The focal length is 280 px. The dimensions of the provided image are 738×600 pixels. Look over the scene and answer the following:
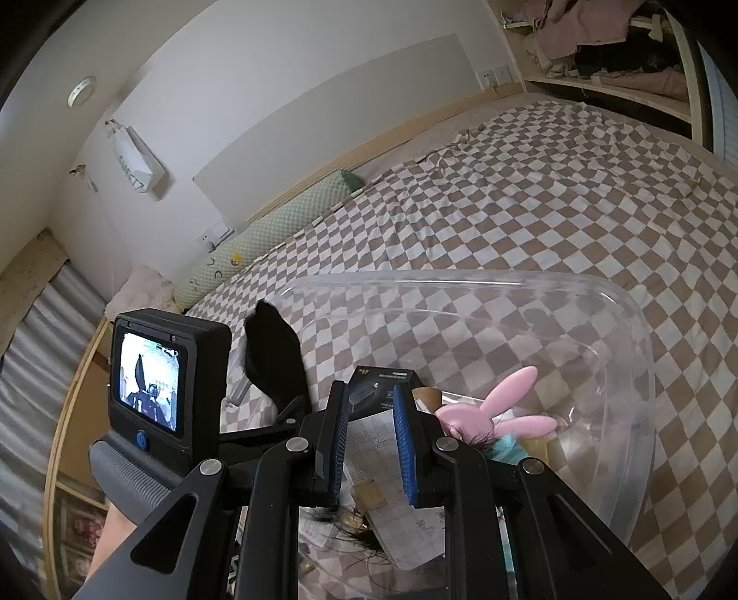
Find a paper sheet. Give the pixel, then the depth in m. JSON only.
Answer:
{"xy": [397, 508], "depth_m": 0.188}

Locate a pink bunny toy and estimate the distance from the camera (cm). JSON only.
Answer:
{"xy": [503, 406], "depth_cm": 24.5}

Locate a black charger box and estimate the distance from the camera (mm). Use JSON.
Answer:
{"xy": [383, 388], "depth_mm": 372}

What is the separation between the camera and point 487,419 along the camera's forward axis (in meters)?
0.254

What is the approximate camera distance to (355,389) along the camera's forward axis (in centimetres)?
39.3

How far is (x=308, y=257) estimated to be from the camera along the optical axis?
0.799 m

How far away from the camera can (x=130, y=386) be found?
0.360 ft

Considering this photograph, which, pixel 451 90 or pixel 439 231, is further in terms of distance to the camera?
pixel 451 90

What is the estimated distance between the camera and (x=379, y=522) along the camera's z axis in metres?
0.179

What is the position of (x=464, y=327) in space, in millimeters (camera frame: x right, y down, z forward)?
(138, 16, 410)

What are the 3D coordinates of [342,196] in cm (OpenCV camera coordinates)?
(-10.2, -41.7, 91.8)

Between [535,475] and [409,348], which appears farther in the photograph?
[409,348]

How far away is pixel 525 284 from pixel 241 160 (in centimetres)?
100.3

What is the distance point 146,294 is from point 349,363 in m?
1.017

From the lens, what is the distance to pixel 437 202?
633 millimetres

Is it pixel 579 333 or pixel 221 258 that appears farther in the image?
pixel 221 258

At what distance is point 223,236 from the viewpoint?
104.0cm

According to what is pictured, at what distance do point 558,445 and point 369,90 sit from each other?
110.8cm

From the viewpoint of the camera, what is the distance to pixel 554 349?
315 mm

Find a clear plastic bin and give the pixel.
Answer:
(641, 333)

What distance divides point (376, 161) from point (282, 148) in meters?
0.354
